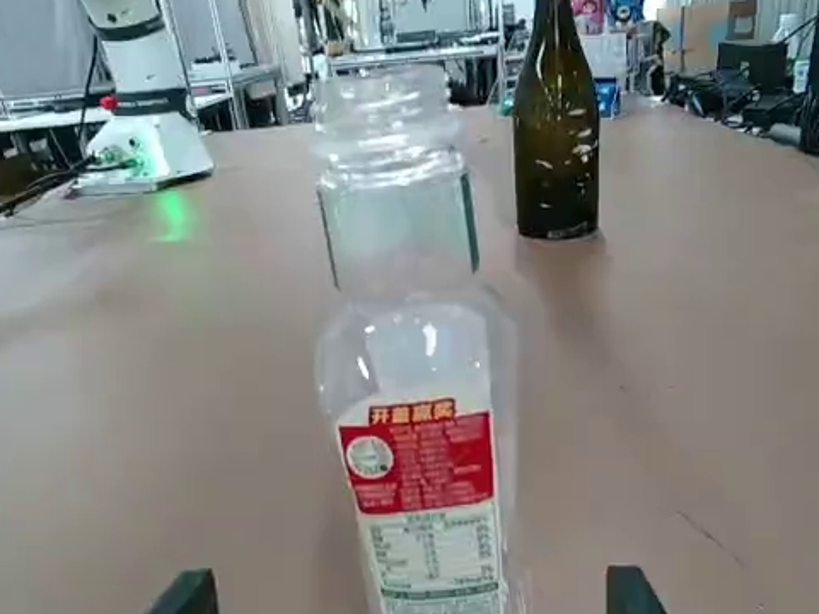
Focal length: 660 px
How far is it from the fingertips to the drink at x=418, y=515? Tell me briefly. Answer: Measured at the fingertips, my distance to the drink at x=418, y=515 is 1.2 in.
